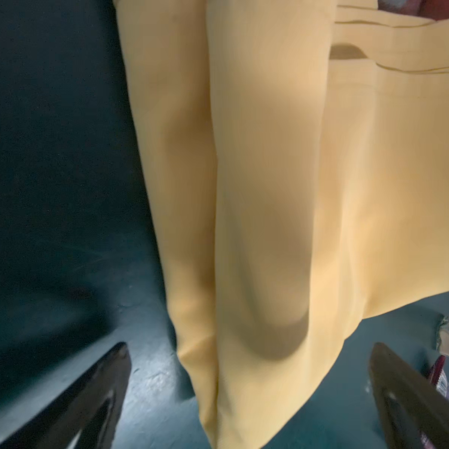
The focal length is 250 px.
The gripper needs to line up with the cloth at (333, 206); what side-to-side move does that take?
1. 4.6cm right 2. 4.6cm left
1
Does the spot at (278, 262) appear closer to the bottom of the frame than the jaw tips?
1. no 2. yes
1
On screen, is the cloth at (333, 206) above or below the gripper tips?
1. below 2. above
2
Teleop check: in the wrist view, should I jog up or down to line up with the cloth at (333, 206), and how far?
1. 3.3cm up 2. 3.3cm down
1
